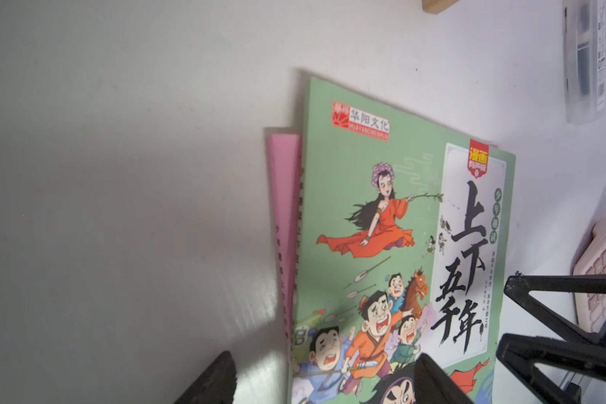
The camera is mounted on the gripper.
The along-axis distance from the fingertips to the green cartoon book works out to 61 mm.
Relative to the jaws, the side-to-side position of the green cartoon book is 43 mm right.
